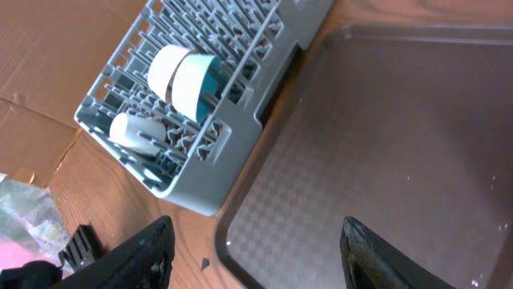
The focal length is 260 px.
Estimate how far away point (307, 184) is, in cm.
34.7
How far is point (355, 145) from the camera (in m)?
0.333
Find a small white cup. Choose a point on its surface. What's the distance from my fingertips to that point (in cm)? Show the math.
Where the fingertips would meet: at (253, 239), depth ≈ 9.5 cm
Small white cup: at (131, 132), depth ≈ 46.9 cm
Ahead = object depth - fingertip depth = 46.9 - 9.5 = 37.4 cm
Right of the fingertips ≈ -22.1 cm
Down from the fingertips ≈ -5.5 cm
Distance = sqrt(ahead^2 + right^2 + down^2) = sqrt(37.4^2 + (-22.1)^2 + (-5.5)^2) = 43.8 cm
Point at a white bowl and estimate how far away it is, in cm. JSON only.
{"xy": [164, 68], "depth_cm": 45.8}
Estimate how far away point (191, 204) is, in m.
0.378
